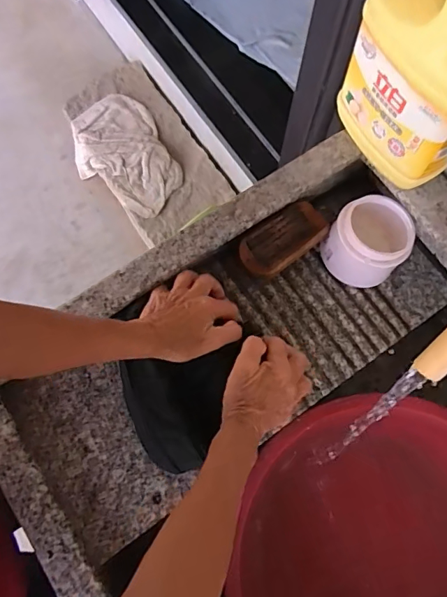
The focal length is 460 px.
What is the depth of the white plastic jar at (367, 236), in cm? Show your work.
Edges: (332, 275), (401, 206)
Actual size parallel to the image plane ≈ 12.4 cm
Size in pixels = sqrt((401 - 332)^2 + (275 - 206)^2) = 98 px
Distance = focal length * actual size / size in pixels = 460 * 12.4 / 98 = 58.2 cm
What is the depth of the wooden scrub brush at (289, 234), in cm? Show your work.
Edges: (244, 267), (319, 212)
Actual size parallel to the image plane ≈ 11.7 cm
Size in pixels = sqrt((319 - 244)^2 + (267 - 212)^2) = 93 px
Distance = focal length * actual size / size in pixels = 460 * 11.7 / 93 = 57.9 cm
